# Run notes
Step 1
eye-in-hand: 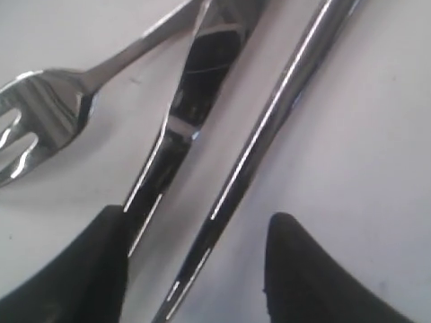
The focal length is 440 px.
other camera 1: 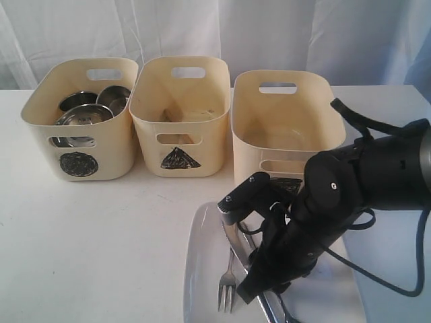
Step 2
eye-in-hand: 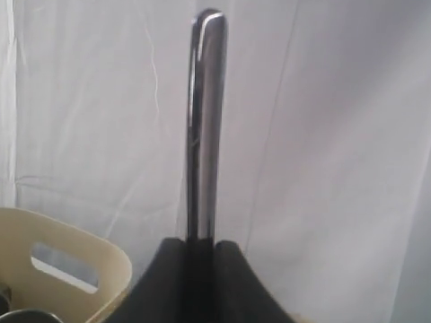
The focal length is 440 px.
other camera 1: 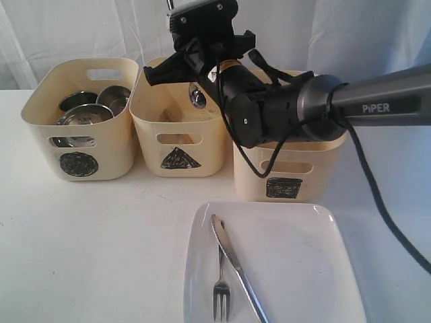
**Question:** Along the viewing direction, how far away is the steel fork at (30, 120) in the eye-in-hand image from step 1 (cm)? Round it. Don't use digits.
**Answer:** fourteen centimetres

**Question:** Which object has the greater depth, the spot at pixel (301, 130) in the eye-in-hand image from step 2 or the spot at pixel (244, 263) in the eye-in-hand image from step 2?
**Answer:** the spot at pixel (301, 130) in the eye-in-hand image from step 2

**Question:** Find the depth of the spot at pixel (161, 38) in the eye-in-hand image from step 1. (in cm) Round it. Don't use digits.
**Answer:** fourteen centimetres

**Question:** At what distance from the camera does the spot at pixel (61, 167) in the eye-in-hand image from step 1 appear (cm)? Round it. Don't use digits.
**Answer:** fifteen centimetres

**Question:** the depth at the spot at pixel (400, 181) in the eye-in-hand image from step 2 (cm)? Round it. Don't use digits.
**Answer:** forty-three centimetres

